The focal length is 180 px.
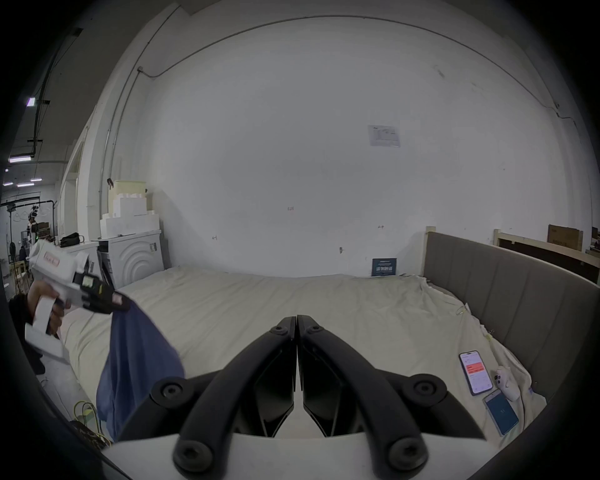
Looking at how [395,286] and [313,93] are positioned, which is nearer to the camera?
[395,286]

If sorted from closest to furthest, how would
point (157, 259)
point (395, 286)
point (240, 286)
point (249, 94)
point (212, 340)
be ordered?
point (212, 340) < point (395, 286) < point (240, 286) < point (249, 94) < point (157, 259)

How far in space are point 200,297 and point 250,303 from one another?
294mm

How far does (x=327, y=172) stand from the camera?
1.108 meters

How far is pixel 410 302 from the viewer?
2.255ft

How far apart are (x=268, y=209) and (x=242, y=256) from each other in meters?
0.407

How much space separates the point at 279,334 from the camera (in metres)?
0.082

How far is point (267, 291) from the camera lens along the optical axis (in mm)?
943

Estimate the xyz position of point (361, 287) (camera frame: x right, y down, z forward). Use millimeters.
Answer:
(342, 261, 940)

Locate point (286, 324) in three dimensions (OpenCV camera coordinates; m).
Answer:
(-0.008, 0.048, 0.095)

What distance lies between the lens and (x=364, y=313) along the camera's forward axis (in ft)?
2.188

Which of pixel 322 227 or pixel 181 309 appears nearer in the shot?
pixel 181 309

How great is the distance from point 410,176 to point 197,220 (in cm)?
167.0

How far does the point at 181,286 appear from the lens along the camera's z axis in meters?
0.937

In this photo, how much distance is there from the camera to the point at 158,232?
1.292m

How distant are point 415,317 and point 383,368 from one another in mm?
297

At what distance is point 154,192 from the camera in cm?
139.7

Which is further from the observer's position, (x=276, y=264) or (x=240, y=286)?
(x=276, y=264)

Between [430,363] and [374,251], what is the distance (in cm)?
85.3

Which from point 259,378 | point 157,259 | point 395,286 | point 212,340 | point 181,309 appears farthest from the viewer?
point 157,259

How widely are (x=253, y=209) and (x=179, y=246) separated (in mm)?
848

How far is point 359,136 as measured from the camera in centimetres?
102.9

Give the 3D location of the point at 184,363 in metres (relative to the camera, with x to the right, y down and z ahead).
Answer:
(-0.347, 0.369, 0.373)
